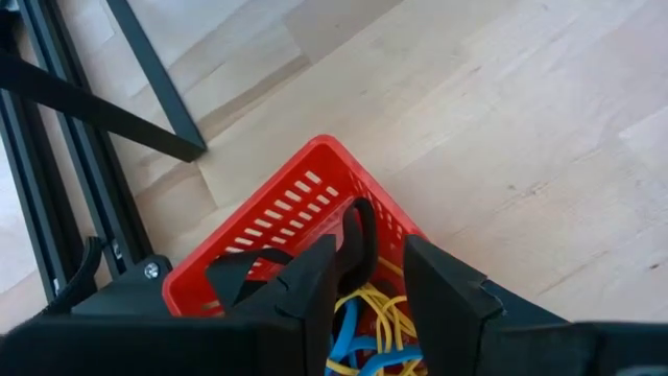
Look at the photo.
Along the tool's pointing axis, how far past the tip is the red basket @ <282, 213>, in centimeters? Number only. 6.7
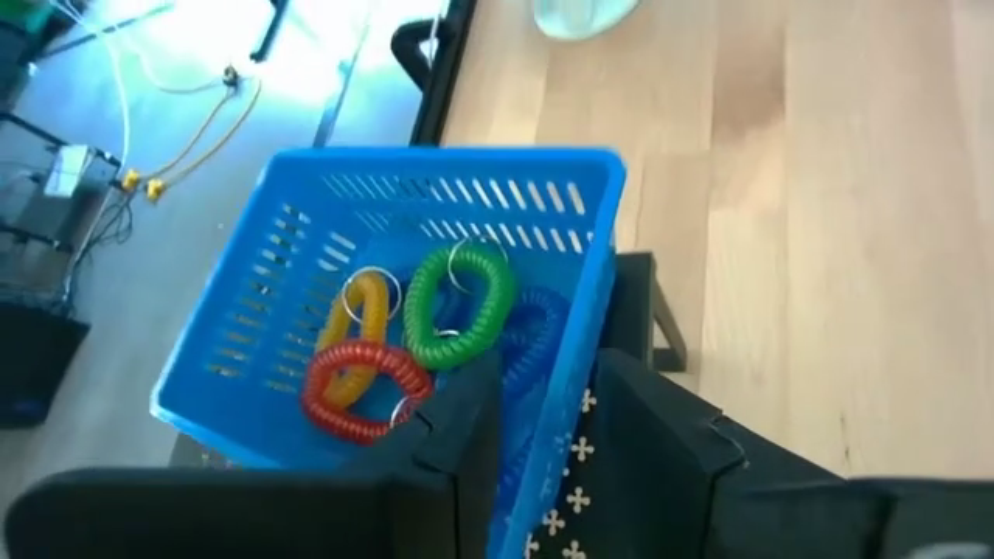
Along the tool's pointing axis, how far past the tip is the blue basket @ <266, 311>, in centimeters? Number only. 10.0
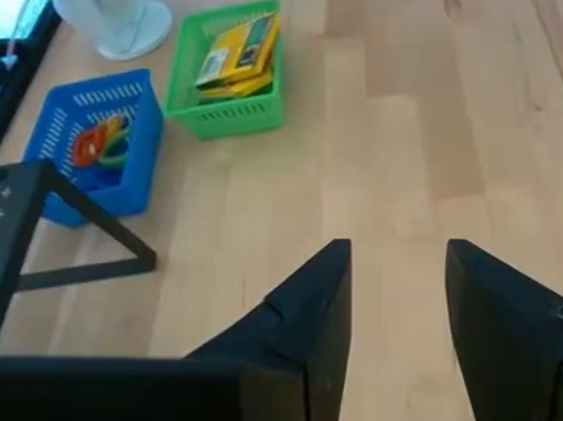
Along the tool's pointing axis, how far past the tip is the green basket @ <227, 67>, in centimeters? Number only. 41.2
